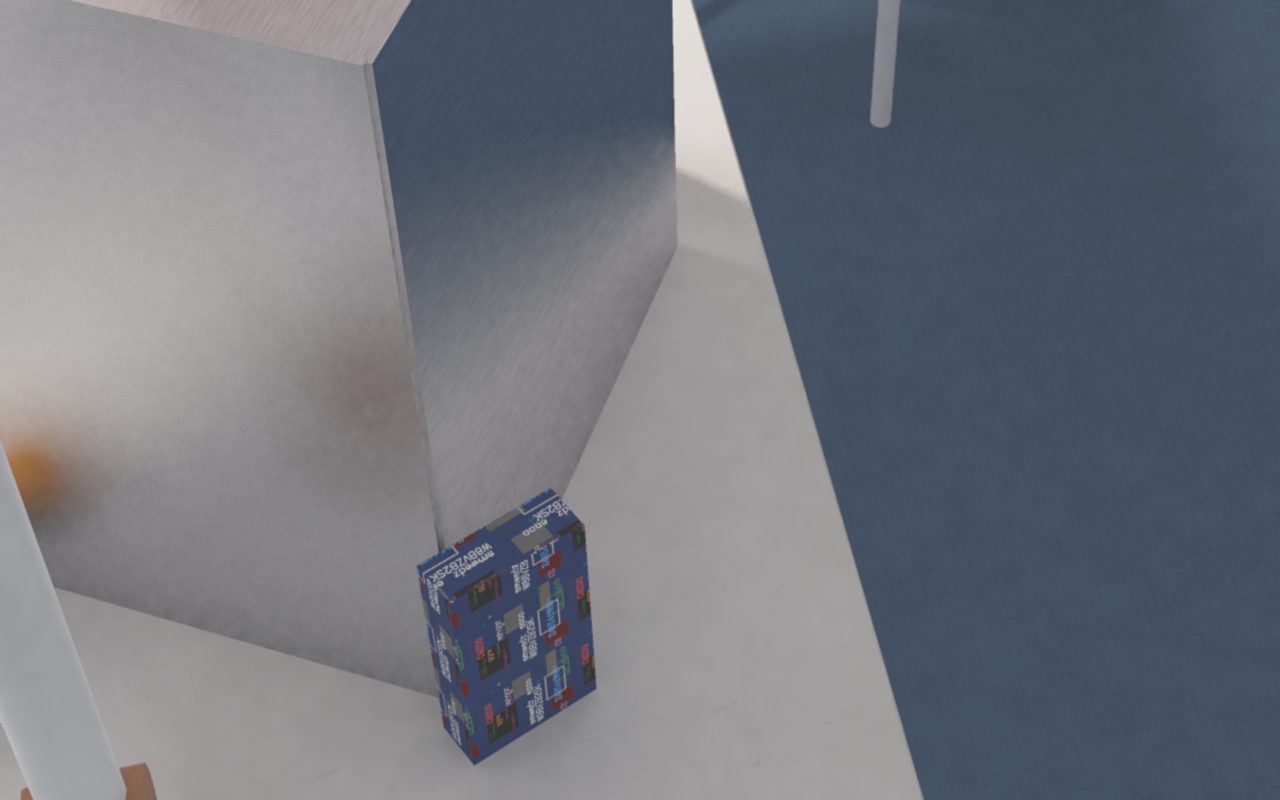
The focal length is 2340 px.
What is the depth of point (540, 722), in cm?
155.2
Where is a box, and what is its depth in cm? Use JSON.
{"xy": [510, 624], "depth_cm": 144.9}
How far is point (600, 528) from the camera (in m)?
1.656
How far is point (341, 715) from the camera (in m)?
1.562
